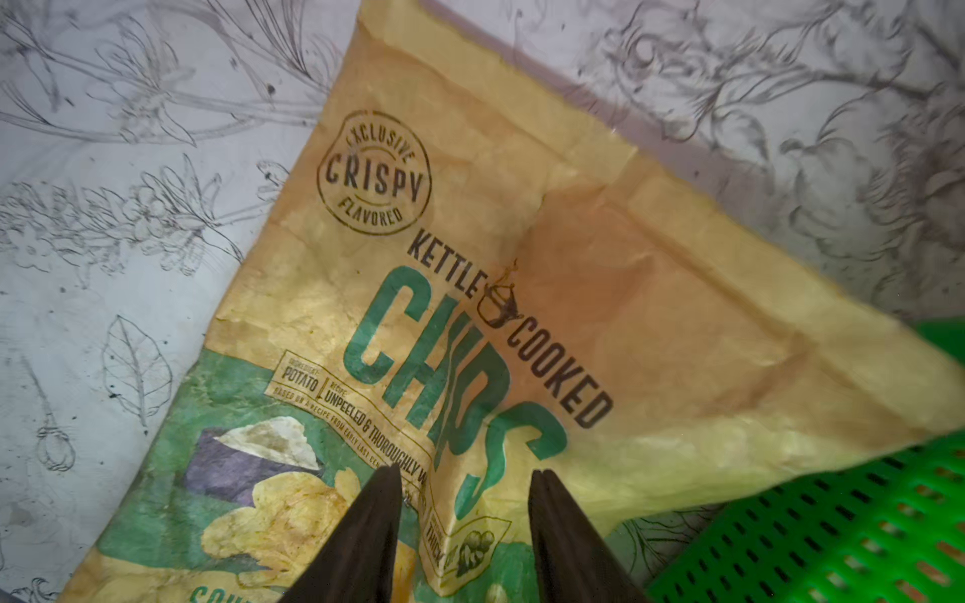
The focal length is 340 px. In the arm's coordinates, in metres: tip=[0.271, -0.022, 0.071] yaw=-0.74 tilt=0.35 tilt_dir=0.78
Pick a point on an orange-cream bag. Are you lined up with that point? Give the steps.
Orange-cream bag: at (497, 306)
Where the gripper would land: (466, 445)
Offset right in the picture ~ 0.012 m
Offset up in the picture ~ 0.042 m
Picture right, in the arm's axes = (cos(yaw), sin(yaw)) = (cos(-0.74), sin(-0.74)) = (0.738, -0.674)
Picture up, in the arm's axes = (-sin(yaw), cos(yaw)) = (0.674, 0.738)
Move = offset right * picture right + offset up * picture up = 0.012 * (0.738, -0.674) + 0.042 * (0.674, 0.738) = (0.037, 0.023) m
Goal = tip + move = (0.271, -0.022) + (0.037, 0.023) = (0.308, 0.001) m
Length of the move = sqrt(0.037**2 + 0.023**2) = 0.044 m
Lined up (within 0.02 m)? 0.044 >= 0.02, so no
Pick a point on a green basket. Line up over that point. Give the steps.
Green basket: at (856, 534)
Where the gripper would land: (466, 445)
Offset right in the picture ~ 0.125 m
Offset up in the picture ~ -0.024 m
Picture right, in the arm's axes = (cos(yaw), sin(yaw)) = (cos(-0.74), sin(-0.74)) = (0.738, -0.674)
Picture up, in the arm's axes = (-sin(yaw), cos(yaw)) = (0.674, 0.738)
Move = offset right * picture right + offset up * picture up = 0.125 * (0.738, -0.674) + (-0.024) * (0.674, 0.738) = (0.076, -0.102) m
Goal = tip + move = (0.271, -0.022) + (0.076, -0.102) = (0.347, -0.124) m
Length of the move = sqrt(0.076**2 + (-0.102)**2) = 0.127 m
Lined up before moving (within 0.02 m)? 0.127 >= 0.02, so no
